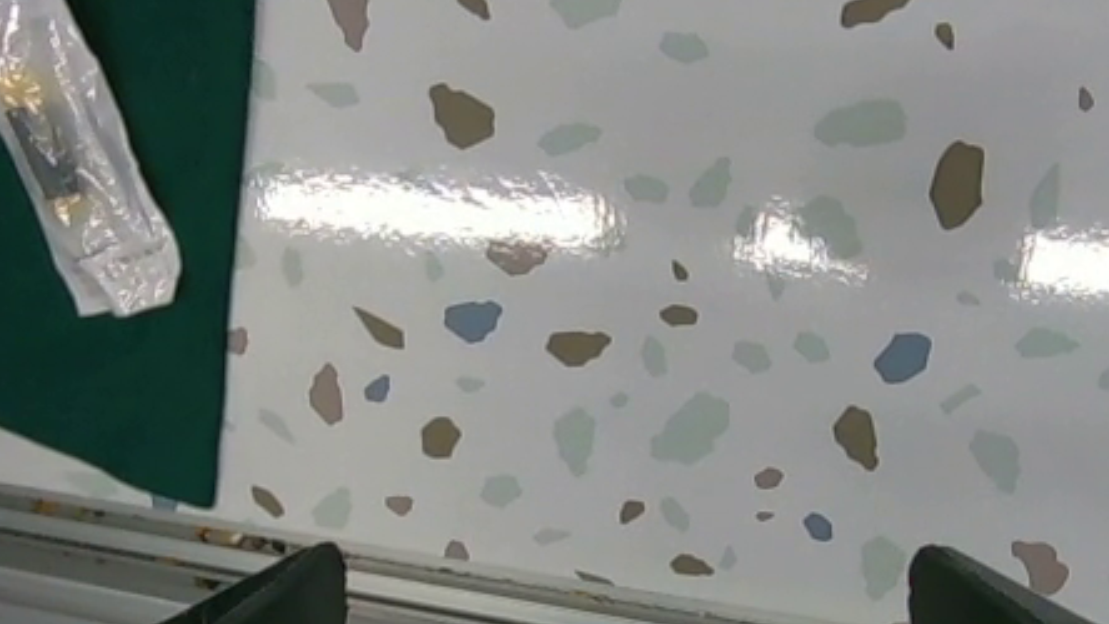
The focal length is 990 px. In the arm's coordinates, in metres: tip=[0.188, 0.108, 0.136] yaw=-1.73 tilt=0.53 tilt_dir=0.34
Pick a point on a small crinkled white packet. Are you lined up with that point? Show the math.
Small crinkled white packet: at (1, 23)
Where the gripper would land: (761, 330)
Offset right in the image ≈ -0.216 m
Offset up in the image ≈ 0.077 m
Image right, in the arm's axes = (cos(yaw), sin(yaw)) = (cos(-1.73), sin(-1.73)) = (-0.159, -0.987)
Image up, in the arm's axes = (-sin(yaw), cos(yaw)) = (0.987, -0.159)
Move = offset right · image right + offset up · image up = -0.216 · (-0.159, -0.987) + 0.077 · (0.987, -0.159) = (0.110, 0.201) m
New position = tip + move = (0.188, 0.108) + (0.110, 0.201) = (0.298, 0.309) m
Length of the move = √(0.110² + 0.201²) = 0.229 m
Lined up (within 0.02 m)? 0.229 ≥ 0.02, so no
